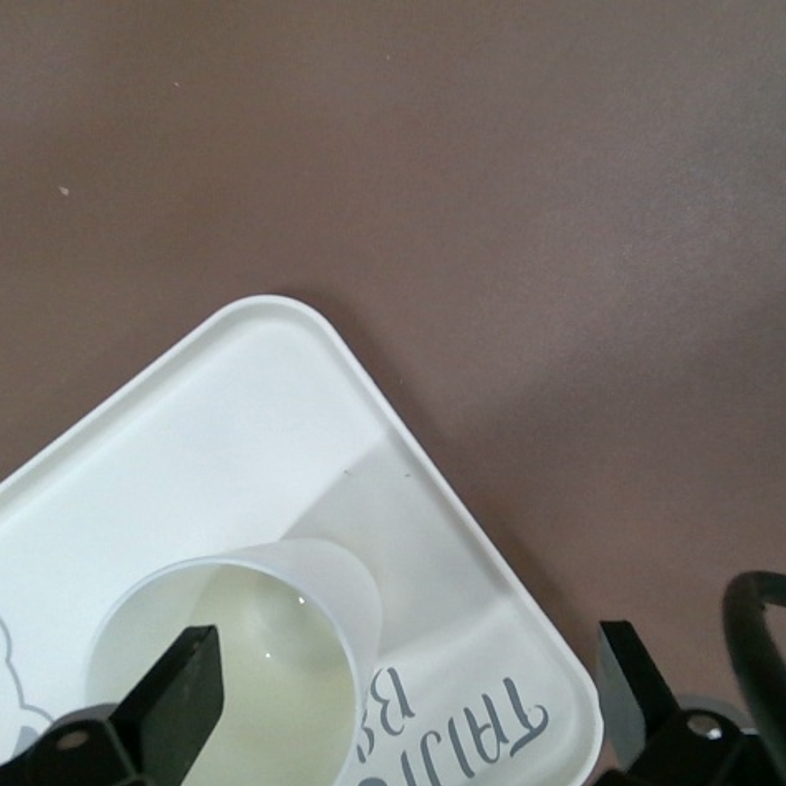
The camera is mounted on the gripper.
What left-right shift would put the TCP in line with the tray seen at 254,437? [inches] 2.6 inches left.
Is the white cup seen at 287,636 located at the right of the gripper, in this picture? No.
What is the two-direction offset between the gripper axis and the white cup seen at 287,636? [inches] 2.0 inches left and 1.6 inches down.
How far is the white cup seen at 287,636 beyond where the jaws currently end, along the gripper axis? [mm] About 80 millimetres.
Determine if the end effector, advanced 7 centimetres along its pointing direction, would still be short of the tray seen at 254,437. Yes.
